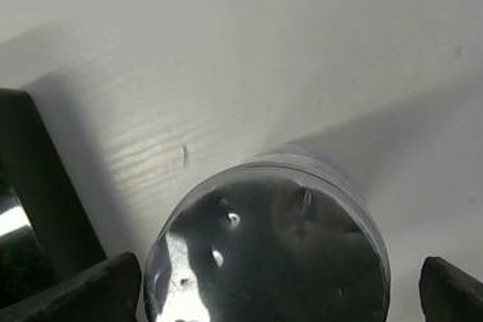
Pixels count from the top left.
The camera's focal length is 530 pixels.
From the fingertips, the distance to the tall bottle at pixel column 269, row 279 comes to 3.1cm.
